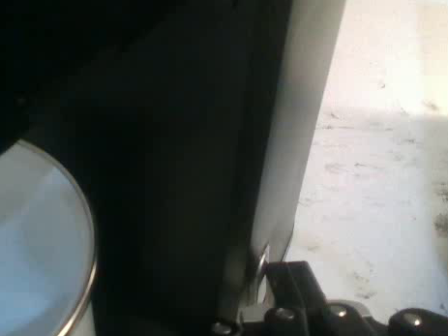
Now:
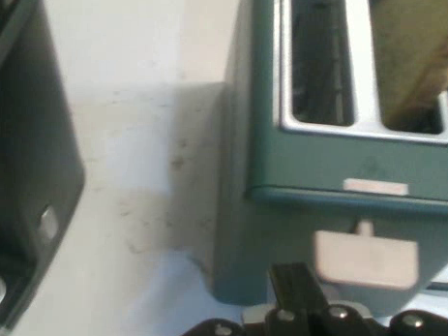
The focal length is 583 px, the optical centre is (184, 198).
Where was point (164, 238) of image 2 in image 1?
out of view
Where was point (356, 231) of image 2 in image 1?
out of view
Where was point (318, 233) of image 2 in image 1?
out of view
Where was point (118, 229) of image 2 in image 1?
hidden
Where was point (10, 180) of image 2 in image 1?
[261, 150]
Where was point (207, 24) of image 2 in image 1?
out of view
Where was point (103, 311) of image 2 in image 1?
out of view
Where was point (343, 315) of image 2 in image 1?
on the gripper
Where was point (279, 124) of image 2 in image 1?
out of view
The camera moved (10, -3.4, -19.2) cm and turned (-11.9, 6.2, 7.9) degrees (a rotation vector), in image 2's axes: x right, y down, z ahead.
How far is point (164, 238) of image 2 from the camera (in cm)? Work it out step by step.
Same point in image 1: out of view, so can't triangulate
Estimated depth ≈ 45.6 cm
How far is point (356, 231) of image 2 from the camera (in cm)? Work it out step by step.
Same point in image 1: out of view, so can't triangulate
Estimated depth ≈ 30.9 cm
